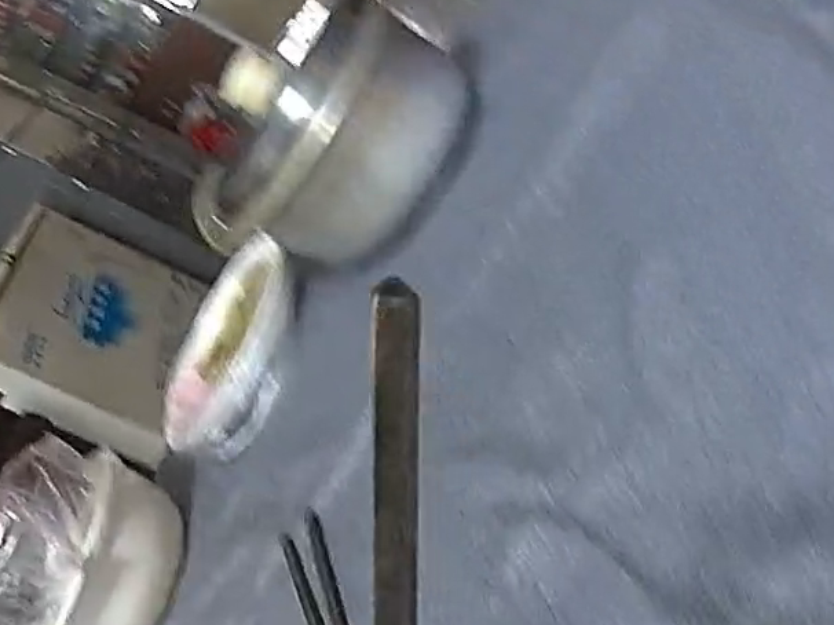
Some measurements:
will need to grip the metal pot @ x=357, y=135, how wide is it
Report lengths in mm.
Answer:
111 millimetres.
